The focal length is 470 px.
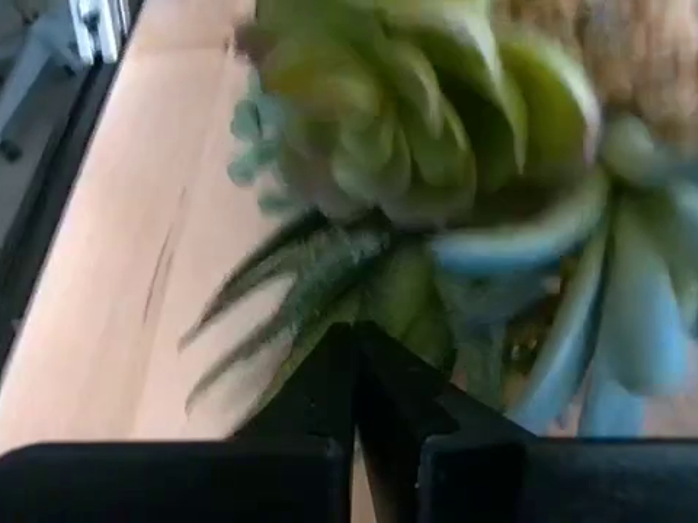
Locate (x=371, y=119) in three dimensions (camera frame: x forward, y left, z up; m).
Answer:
(0.087, -0.004, 0.026)

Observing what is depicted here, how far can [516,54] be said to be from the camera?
0.264 feet

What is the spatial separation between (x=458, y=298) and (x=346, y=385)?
37 millimetres

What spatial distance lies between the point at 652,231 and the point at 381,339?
0.05 meters

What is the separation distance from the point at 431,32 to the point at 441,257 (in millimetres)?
41

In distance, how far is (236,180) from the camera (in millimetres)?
169

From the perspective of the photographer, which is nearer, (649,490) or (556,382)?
(649,490)

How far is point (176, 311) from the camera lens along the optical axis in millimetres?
150

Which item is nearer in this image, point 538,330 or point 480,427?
point 480,427

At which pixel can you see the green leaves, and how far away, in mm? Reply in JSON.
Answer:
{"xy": [422, 100], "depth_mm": 84}

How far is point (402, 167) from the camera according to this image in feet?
0.30

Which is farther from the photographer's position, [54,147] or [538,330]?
[54,147]

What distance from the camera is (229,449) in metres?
0.03

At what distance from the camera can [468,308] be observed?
3.95 inches

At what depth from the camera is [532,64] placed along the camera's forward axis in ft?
0.26

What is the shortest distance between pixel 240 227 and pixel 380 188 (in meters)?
0.08

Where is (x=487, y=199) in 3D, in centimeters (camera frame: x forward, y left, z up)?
(9.2, -2.6, 1.2)

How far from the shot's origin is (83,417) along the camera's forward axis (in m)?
0.14
